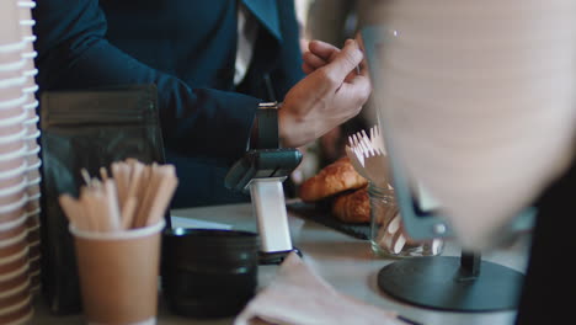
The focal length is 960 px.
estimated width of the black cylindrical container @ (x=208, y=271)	9.1 centimetres
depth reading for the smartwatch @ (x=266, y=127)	107.2 centimetres
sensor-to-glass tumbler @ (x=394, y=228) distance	106.7 centimetres
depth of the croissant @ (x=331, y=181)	124.8 centimetres
